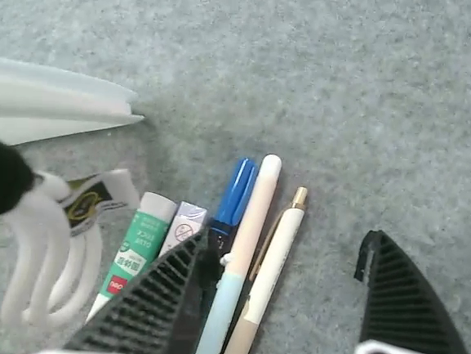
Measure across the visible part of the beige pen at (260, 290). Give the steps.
Physical size ≈ 1.0 cm
Opposite edges: (252, 287), (270, 295)
Size in pixels = sqrt((270 - 252)^2 + (295 - 287)^2) = 20 px
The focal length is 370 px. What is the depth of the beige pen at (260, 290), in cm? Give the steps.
Depth = focal length * physical size / size in pixels = 370 * 1.0 / 20 = 18.5 cm
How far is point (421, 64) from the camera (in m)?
0.224
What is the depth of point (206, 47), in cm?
25.1
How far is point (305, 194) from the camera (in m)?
0.206
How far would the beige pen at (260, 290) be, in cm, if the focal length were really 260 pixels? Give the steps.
Depth = focal length * physical size / size in pixels = 260 * 1.0 / 20 = 13.0 cm
